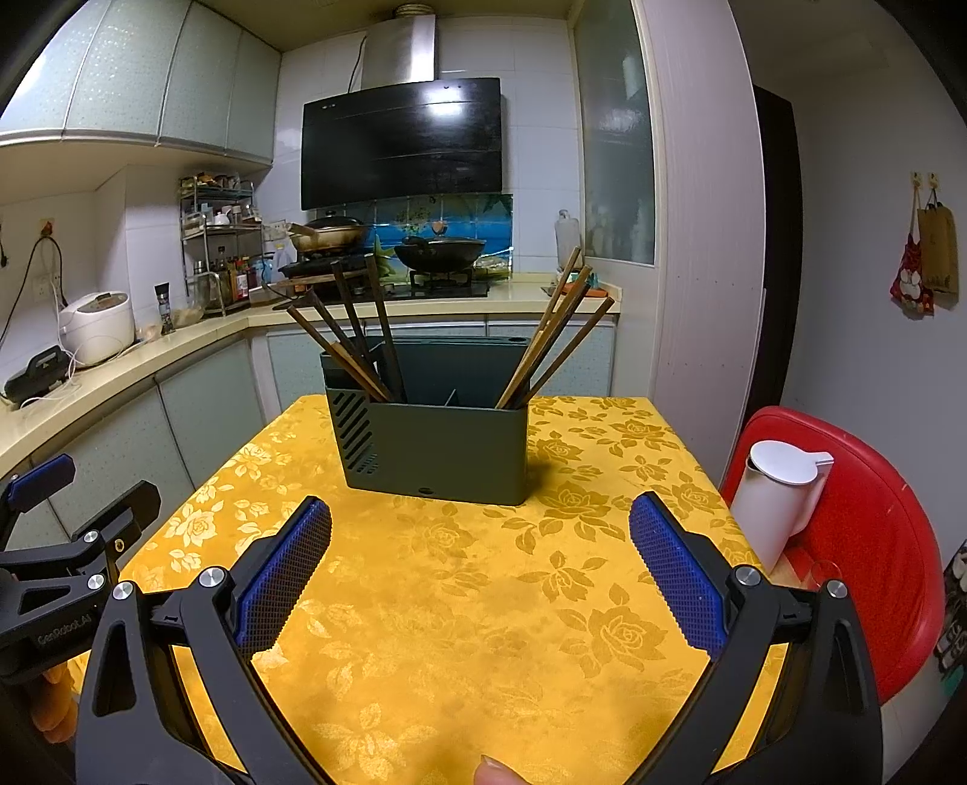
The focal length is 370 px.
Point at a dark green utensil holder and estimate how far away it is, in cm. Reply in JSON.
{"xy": [441, 445], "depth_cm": 36.5}
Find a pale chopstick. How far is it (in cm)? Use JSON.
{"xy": [605, 306], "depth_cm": 27.5}
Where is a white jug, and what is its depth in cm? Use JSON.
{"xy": [784, 480], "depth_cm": 40.1}
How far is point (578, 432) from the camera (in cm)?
52.7
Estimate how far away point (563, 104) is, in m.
1.211
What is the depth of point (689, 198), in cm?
64.3
